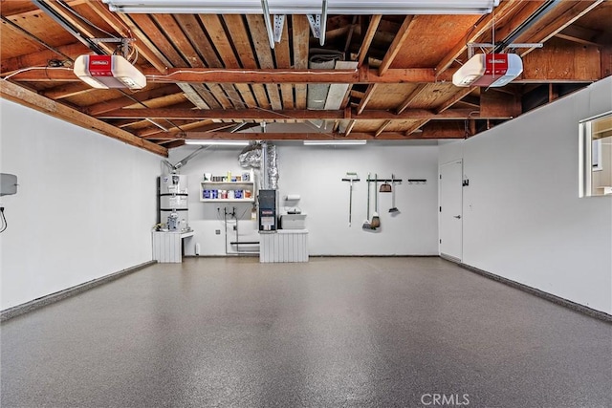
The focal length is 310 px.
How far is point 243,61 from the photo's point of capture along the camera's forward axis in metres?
3.02

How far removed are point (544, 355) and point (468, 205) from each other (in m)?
3.79

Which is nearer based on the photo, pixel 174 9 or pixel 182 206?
pixel 174 9

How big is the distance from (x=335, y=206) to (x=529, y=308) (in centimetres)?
424

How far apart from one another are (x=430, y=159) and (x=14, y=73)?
7.22 m

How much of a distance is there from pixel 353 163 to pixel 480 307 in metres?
4.24

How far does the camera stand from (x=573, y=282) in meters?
3.66

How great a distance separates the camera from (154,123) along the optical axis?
5.24m

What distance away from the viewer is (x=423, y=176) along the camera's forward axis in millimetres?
7250

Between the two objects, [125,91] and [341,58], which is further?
[125,91]

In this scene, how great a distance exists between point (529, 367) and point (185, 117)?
16.0 feet

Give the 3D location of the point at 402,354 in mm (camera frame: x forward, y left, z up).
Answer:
(2592, -812, -1269)

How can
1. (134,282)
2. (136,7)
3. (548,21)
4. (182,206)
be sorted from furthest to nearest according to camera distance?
(182,206), (134,282), (548,21), (136,7)

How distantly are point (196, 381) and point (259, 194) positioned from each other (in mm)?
4657

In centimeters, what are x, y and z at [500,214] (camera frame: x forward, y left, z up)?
(496, -315, -17)

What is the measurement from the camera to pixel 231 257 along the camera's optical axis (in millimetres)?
7172

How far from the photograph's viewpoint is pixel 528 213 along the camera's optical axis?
4.37 m

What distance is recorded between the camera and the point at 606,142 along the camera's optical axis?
3.43 metres

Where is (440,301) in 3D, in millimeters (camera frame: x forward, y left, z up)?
(3977, -1743, -1265)

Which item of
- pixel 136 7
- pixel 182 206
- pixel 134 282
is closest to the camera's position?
pixel 136 7

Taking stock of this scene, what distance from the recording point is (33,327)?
315 cm

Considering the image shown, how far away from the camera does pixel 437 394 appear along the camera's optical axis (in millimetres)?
2061

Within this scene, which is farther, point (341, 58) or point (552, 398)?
point (341, 58)
